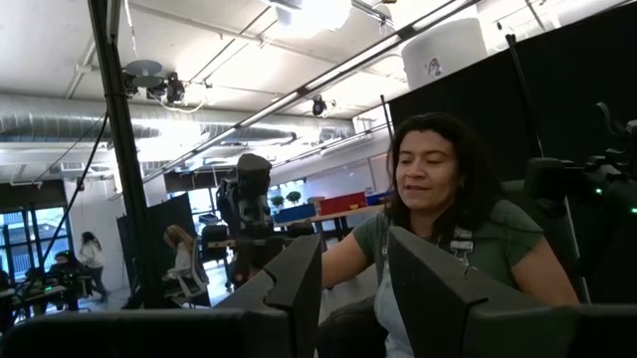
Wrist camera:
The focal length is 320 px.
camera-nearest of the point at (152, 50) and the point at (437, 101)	The point at (437, 101)
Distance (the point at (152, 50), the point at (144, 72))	0.29m
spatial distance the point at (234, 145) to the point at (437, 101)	4.18m
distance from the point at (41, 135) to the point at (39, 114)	0.23m
